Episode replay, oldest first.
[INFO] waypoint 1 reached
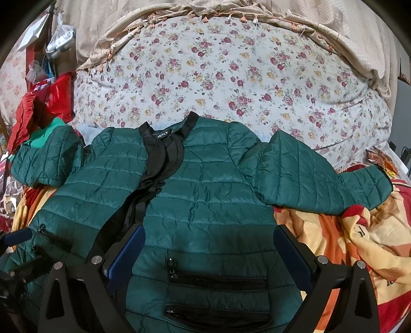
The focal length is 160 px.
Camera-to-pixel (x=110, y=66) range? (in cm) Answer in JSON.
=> {"answer_cm": 44.3}
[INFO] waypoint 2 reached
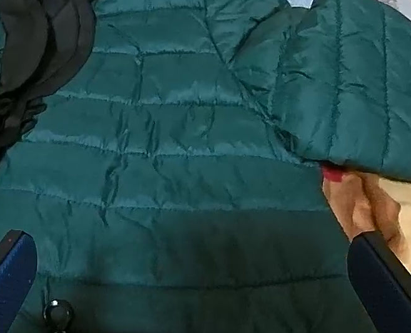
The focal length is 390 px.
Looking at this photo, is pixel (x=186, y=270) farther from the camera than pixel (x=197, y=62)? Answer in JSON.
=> {"answer": false}
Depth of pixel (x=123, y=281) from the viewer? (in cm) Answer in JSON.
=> {"answer_cm": 17.4}
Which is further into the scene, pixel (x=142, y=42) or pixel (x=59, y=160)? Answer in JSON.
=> {"answer": "pixel (x=142, y=42)"}
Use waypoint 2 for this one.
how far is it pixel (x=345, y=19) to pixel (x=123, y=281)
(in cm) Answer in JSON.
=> {"answer_cm": 25.7}
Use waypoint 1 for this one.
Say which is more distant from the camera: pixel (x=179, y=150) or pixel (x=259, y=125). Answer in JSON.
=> {"answer": "pixel (x=259, y=125)"}
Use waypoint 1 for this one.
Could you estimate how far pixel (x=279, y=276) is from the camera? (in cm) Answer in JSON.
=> {"answer_cm": 14.8}
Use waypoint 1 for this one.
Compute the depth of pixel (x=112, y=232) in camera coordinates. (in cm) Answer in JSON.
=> {"answer_cm": 18.2}
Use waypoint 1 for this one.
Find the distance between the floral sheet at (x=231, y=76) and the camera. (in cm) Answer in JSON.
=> {"answer_cm": 40.3}
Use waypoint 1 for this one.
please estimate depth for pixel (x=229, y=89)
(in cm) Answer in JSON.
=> {"answer_cm": 41.4}
